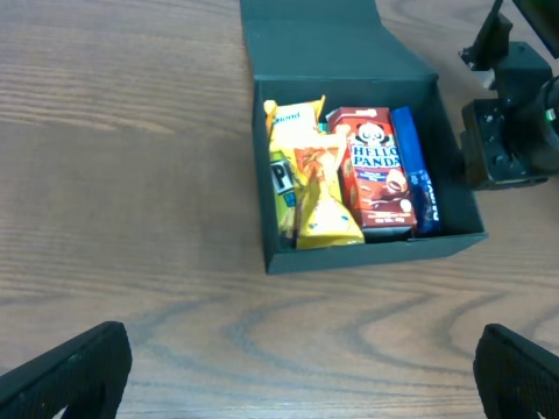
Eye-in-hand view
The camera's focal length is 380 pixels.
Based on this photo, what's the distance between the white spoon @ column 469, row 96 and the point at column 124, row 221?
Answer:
I can't spot any white spoon.
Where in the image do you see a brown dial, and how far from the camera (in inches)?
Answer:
There isn't a brown dial in this view.
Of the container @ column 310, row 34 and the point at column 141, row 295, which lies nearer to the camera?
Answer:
The point at column 141, row 295 is the nearer one.
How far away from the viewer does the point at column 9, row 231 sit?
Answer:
Estimated at 14.8 inches.
